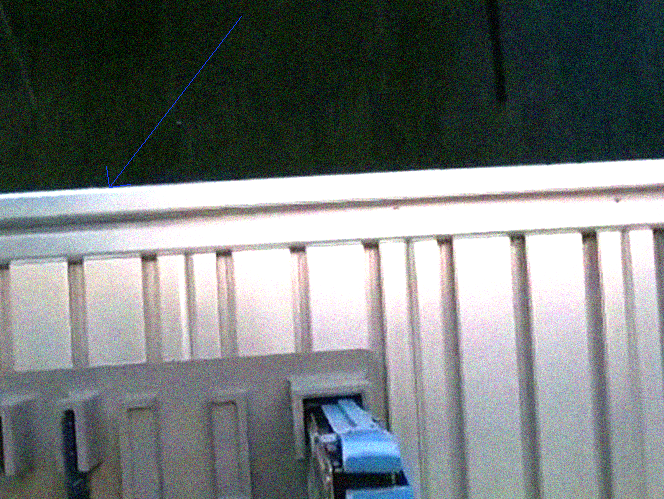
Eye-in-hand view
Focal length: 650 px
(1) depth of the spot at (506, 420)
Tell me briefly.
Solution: Estimated at 34.7cm.
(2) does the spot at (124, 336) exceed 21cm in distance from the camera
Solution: Yep
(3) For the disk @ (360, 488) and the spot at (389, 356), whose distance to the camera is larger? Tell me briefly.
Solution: The spot at (389, 356) is deeper.
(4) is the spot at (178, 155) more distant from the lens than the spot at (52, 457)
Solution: Yep
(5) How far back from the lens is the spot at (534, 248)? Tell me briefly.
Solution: Around 35.7cm.
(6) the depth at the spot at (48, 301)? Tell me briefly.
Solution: About 33.8cm from the camera.
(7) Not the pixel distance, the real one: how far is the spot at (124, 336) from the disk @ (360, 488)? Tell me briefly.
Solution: The distance is about 19.3cm.
